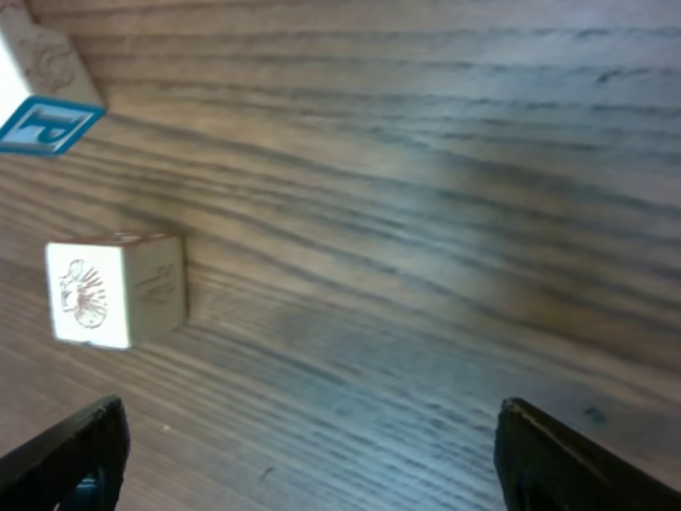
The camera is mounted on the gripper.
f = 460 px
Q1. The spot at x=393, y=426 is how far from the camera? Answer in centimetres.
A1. about 13.9 centimetres

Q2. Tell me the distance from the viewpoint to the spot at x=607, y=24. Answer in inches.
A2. about 4.3 inches

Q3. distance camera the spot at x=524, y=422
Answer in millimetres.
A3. about 86 millimetres

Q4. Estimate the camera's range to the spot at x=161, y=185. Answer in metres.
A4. about 0.152 metres

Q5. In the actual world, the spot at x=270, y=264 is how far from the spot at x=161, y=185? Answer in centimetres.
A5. about 4.8 centimetres

